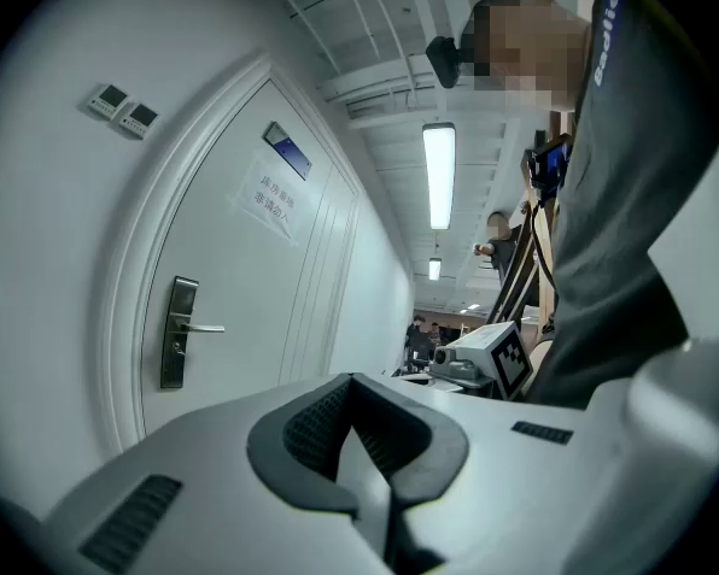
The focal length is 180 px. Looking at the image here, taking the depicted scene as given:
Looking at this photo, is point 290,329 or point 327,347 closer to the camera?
point 290,329

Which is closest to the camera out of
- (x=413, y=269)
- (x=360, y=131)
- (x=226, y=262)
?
(x=226, y=262)

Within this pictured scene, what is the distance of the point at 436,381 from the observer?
178mm

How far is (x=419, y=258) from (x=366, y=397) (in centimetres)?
367.0

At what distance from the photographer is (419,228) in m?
2.514

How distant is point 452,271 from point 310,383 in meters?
4.240

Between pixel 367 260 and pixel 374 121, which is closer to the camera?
pixel 374 121

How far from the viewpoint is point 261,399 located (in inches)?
2.79

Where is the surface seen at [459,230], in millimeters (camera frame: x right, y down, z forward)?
(1414, -799, 2357)

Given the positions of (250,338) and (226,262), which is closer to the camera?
(226,262)

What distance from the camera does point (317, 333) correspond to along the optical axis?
40.80 inches

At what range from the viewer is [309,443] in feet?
0.219

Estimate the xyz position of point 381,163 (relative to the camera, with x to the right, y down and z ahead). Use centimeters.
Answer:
(22.3, -118.5, 153.4)

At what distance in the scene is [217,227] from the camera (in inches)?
18.42

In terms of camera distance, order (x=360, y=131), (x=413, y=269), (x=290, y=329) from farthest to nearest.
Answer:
(x=413, y=269), (x=360, y=131), (x=290, y=329)

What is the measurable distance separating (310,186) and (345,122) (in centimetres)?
71.4

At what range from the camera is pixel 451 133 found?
0.826 meters

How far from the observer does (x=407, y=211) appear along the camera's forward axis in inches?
86.96

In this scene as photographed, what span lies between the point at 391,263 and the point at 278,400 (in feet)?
7.805

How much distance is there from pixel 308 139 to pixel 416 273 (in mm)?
3460

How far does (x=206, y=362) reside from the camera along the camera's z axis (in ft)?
1.522

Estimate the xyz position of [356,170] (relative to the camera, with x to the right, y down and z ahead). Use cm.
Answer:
(-1.6, -91.2, 127.2)

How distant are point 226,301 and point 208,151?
49.6 centimetres
